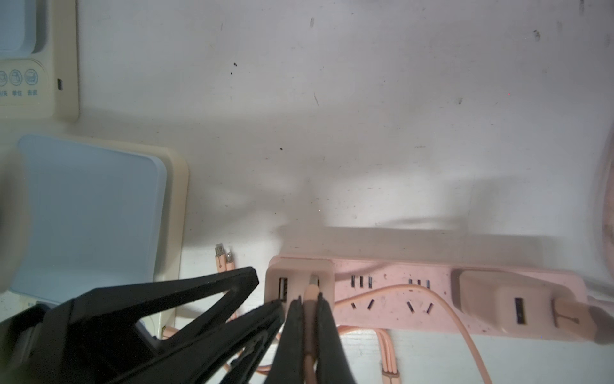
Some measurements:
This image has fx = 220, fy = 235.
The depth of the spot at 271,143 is 17.2 cm.
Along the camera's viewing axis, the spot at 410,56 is 16.5 cm out.
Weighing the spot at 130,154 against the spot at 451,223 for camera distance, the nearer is the spot at 130,154.
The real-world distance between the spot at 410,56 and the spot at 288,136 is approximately 10.9 cm.
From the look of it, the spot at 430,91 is 16.5 cm from the camera.
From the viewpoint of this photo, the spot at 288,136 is 17.2 cm away.
